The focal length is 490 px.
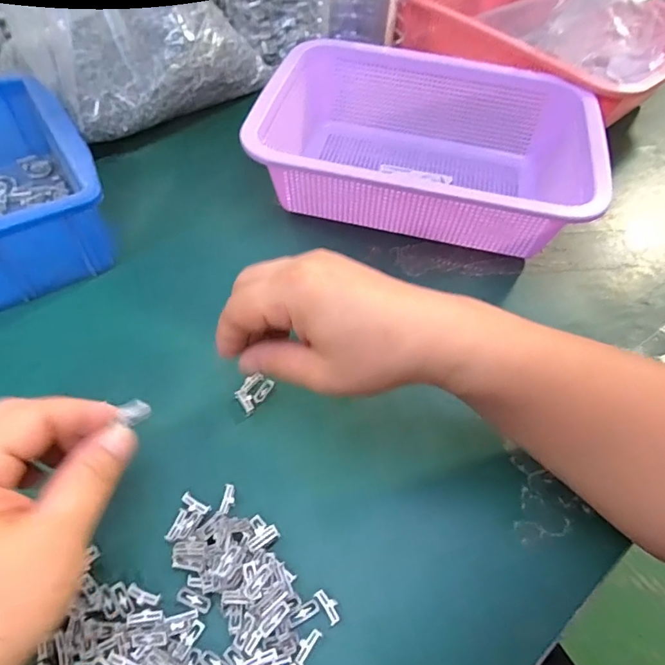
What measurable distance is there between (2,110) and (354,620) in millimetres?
448

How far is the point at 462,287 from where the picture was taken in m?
0.371

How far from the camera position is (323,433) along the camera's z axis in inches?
11.71

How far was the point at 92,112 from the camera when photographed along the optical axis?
410 millimetres

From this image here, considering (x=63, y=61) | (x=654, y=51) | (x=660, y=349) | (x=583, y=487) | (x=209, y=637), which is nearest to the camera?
(x=209, y=637)

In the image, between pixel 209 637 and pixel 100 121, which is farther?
pixel 100 121

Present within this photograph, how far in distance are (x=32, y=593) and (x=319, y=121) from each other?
16.87 inches

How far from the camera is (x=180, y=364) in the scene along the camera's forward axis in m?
0.323

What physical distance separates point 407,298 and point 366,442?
107 millimetres

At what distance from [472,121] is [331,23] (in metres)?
0.182

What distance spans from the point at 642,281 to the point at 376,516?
0.947 feet

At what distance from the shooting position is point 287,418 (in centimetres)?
30.3

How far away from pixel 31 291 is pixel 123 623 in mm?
224

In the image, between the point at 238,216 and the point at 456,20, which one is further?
the point at 456,20

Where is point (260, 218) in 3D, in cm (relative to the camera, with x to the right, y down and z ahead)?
(-5.9, -9.3, 40.1)

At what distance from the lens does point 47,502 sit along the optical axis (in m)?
0.186

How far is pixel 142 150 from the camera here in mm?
462

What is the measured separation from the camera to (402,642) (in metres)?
0.235

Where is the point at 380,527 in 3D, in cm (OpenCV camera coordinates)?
(2.6, 10.7, 26.8)

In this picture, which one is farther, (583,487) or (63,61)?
(63,61)

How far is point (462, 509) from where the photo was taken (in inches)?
10.80

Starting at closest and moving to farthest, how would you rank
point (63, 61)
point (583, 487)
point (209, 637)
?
point (209, 637), point (583, 487), point (63, 61)

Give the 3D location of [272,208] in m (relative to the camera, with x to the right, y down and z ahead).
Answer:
(-0.050, -0.104, 0.408)
